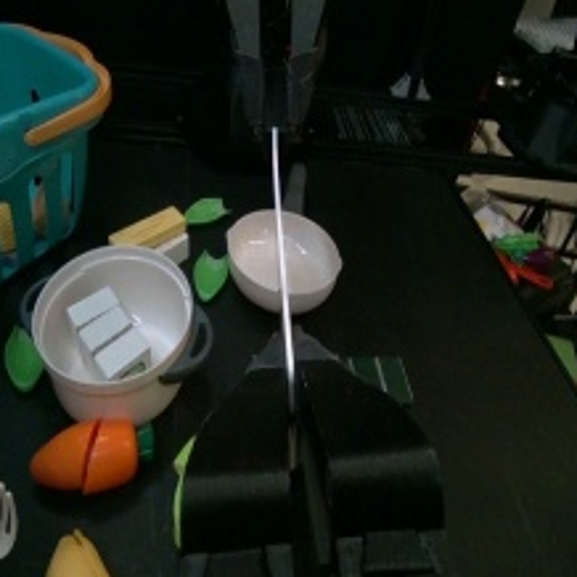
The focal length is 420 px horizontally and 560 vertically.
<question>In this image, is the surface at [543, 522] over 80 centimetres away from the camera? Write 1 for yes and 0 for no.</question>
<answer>0</answer>
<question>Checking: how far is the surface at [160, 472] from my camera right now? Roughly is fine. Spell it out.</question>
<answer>thirty-two centimetres</answer>
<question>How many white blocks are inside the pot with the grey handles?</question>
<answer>Three white blocks</answer>
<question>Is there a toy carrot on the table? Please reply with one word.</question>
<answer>Yes</answer>
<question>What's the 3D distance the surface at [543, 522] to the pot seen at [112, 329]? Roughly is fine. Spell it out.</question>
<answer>thirty-eight centimetres</answer>
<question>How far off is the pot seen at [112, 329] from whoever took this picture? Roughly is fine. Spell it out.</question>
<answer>thirty-four centimetres</answer>
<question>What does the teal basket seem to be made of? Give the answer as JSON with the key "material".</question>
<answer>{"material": "plastic"}</answer>
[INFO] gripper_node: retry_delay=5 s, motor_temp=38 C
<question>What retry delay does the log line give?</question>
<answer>The log line gives a retry delay of 5 s.</answer>
